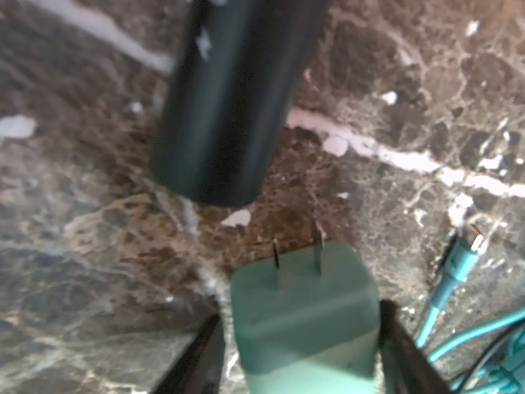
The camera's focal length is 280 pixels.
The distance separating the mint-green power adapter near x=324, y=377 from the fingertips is 0.018 meters.
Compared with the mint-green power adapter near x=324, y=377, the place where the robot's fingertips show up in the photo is higher.
